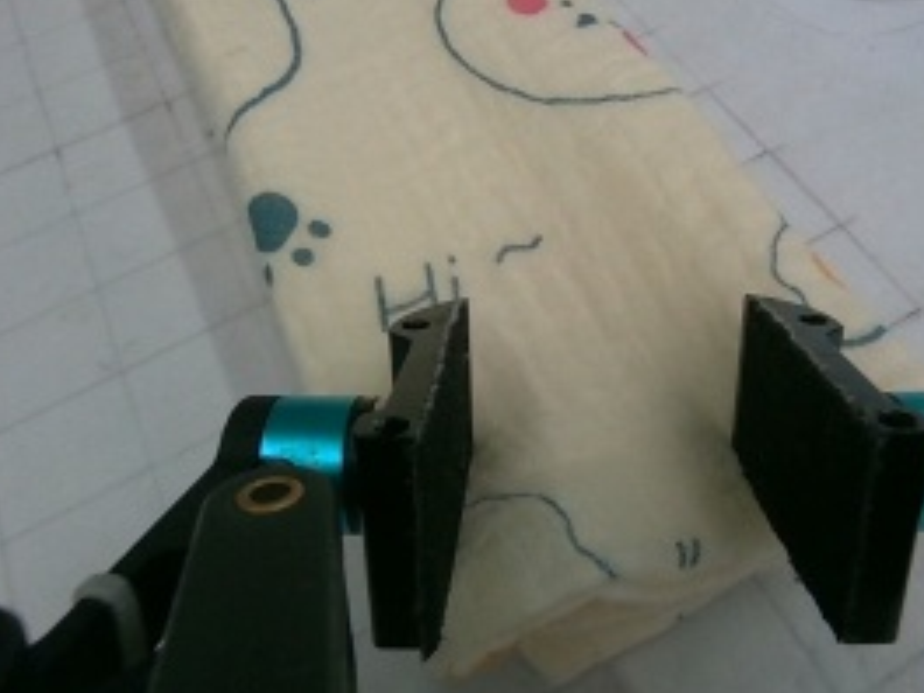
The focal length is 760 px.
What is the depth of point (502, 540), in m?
0.09
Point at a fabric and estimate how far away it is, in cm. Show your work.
Pixel: (481, 159)
Endpoints: (281, 325), (706, 126)
Span in pixels = √((706 - 281)² + (325 - 126)²) = 469 px
Physical span ≈ 7.4 cm
Depth = focal length · physical span / span in pixels = 760 · 7.4 / 469 = 12.0 cm
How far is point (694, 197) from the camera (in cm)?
11.5
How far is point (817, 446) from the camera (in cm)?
7.5
